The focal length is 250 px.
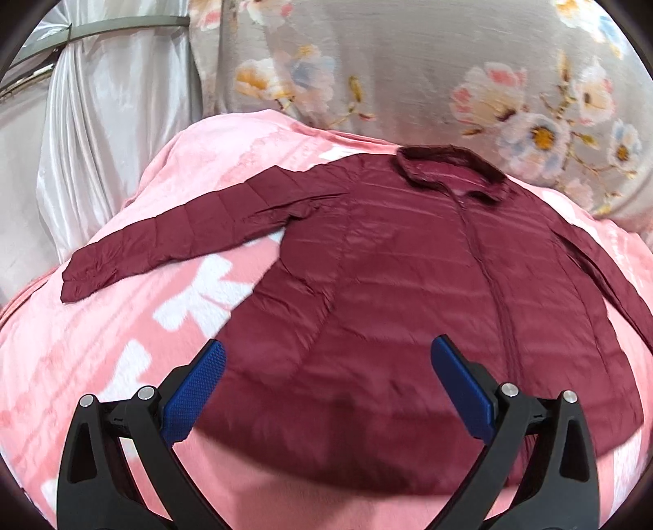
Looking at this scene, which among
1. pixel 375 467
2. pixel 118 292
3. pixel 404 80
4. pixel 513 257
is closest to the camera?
pixel 375 467

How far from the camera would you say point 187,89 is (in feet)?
1.489

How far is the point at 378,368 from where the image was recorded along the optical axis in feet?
0.581

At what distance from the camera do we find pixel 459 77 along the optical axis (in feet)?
1.170

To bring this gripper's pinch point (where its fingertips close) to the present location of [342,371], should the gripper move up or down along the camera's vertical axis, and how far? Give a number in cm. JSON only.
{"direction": "down", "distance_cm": 4.5}

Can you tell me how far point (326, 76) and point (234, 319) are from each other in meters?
0.562

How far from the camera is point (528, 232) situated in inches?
12.71

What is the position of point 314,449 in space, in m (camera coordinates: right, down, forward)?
(-0.008, 0.112, 0.123)

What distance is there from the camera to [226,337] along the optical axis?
7.83 inches

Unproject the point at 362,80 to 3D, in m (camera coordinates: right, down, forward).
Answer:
(0.081, -0.421, 0.452)

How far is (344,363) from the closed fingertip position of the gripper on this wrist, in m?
0.069

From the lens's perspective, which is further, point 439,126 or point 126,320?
point 439,126

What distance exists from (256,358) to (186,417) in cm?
12.1

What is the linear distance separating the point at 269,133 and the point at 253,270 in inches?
15.21

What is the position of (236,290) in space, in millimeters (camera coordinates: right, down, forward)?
(-98, 27, 262)

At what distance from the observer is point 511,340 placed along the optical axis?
0.597 ft

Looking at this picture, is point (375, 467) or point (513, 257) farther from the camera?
point (513, 257)

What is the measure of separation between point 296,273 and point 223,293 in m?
0.085

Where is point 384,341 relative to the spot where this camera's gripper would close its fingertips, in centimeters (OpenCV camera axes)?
(4.8, 2.8, 6.7)

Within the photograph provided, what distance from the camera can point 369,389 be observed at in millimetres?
163

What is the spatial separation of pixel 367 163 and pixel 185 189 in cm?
36.1

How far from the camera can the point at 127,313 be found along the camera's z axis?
0.228 m

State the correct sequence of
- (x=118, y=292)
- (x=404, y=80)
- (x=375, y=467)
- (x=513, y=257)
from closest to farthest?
1. (x=375, y=467)
2. (x=118, y=292)
3. (x=513, y=257)
4. (x=404, y=80)

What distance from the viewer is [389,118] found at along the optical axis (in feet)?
1.684

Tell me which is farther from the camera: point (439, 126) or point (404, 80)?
point (439, 126)

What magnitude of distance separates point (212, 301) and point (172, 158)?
0.421 meters

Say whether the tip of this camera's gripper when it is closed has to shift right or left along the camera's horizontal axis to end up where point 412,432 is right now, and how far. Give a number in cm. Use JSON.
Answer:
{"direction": "right", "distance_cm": 5.5}
